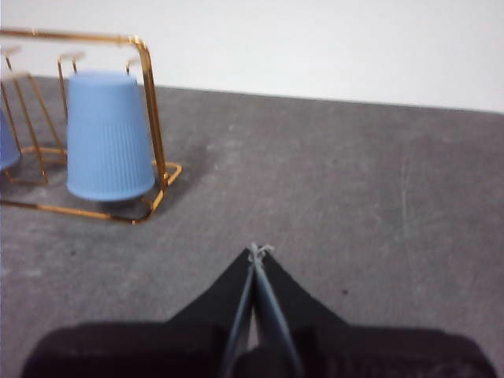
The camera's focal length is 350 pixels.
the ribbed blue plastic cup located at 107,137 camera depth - 314 millimeters
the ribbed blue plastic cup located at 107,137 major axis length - 117 millimeters
